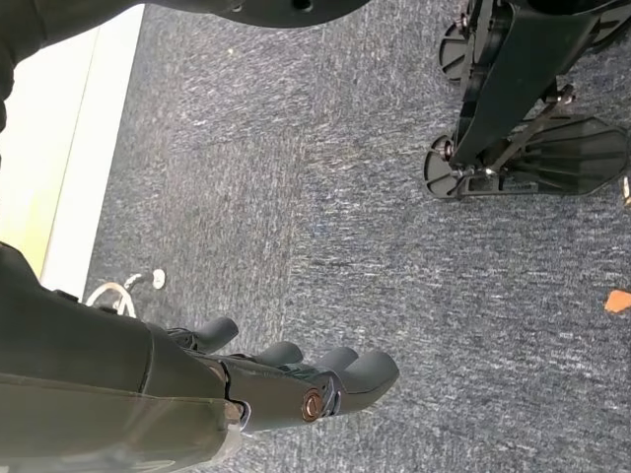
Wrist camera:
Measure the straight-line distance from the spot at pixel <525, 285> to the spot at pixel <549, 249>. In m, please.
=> Best guess: 0.044m.
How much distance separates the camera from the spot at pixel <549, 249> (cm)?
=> About 45.8cm.
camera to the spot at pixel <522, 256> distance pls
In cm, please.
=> Looks like 47.2cm.
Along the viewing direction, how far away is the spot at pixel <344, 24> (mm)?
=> Somewhere near 675mm.
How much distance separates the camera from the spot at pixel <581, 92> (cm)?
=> About 46.5cm from the camera.
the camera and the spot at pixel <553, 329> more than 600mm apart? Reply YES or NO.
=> NO
